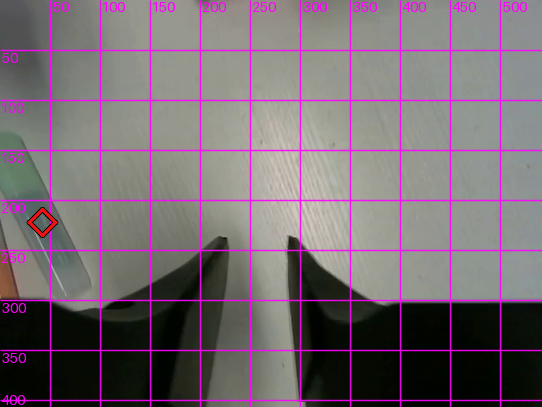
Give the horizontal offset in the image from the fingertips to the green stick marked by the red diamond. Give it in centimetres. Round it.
Left by 15 centimeters.
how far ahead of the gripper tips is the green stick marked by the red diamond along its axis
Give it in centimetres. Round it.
Around 5 centimeters.
